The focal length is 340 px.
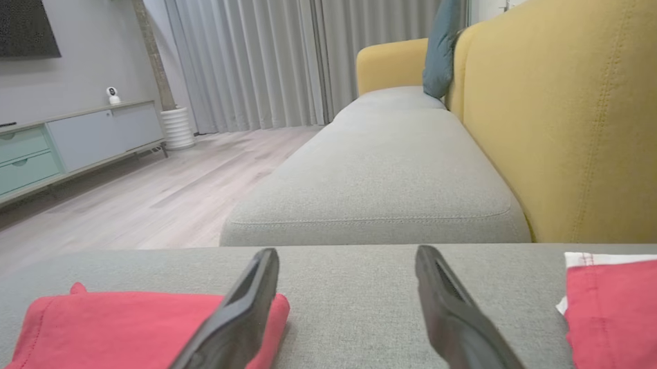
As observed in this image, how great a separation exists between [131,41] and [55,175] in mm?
1703

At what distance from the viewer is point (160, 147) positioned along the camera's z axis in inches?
133.72

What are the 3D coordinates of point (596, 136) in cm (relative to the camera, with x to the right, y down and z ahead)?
(33.2, -6.1, 41.3)

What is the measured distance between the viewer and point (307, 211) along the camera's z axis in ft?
1.987

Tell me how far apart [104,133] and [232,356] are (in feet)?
9.480

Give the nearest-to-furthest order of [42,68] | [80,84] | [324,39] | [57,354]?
[57,354] < [42,68] < [80,84] < [324,39]

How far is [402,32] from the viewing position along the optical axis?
3.420 m

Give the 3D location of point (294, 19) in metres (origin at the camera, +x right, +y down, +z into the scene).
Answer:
(-0.323, -1.606, 3.573)

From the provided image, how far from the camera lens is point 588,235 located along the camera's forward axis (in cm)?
44.4

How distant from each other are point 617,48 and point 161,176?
258.7 centimetres

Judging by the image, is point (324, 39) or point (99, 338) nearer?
point (99, 338)

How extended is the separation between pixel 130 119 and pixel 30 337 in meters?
2.858

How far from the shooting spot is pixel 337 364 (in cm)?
21.9

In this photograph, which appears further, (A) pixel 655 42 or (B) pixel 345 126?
(B) pixel 345 126

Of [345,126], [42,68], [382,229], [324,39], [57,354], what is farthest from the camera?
[324,39]

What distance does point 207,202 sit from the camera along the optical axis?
5.911 ft

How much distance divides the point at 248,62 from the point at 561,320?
3970 mm

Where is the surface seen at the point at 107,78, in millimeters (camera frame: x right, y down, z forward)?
(-1834, -874, 3003)

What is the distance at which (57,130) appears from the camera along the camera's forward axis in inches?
84.59

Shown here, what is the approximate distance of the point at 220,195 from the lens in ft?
6.124

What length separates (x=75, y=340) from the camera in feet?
0.787

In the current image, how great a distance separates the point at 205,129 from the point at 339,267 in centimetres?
413.7

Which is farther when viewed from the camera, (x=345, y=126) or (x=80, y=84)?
(x=80, y=84)
